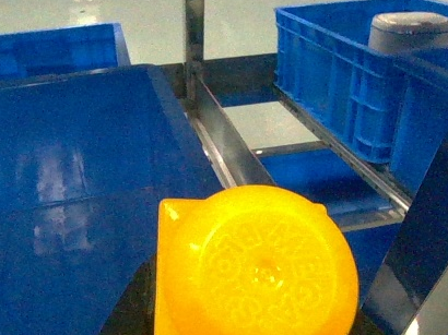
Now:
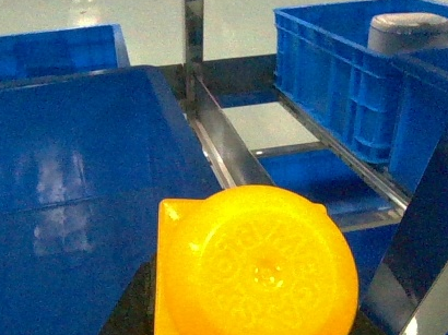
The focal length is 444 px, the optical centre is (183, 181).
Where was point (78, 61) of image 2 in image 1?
[78, 60]
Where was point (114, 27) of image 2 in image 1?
[114, 26]
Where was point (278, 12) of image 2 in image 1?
[278, 11]
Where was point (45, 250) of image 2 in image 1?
[45, 249]
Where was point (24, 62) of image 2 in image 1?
[24, 61]
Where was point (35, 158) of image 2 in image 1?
[35, 157]
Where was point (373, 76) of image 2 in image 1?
[374, 76]
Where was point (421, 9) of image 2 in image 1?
[422, 8]
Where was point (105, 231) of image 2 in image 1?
[105, 231]
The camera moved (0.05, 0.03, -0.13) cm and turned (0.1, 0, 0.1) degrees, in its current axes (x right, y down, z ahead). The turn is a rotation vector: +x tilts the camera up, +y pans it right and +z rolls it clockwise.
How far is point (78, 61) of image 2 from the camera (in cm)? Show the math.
Match in image 1: (78, 60)
Lens distortion: small
With the camera's turn undone = (78, 60) rotated by (-0.1, 0, -0.1) degrees = (78, 61)
Shift in x = 78 - 78 = 0 px, too small to triangulate
Estimated depth: about 91.1 cm
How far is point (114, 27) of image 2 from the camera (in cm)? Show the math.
Match in image 1: (114, 26)
Lens distortion: small
With the camera's turn undone = (114, 26) rotated by (-0.1, 0, -0.1) degrees = (114, 27)
Shift in x = 114 - 114 = 0 px, too small to triangulate
Estimated depth: about 85.9 cm
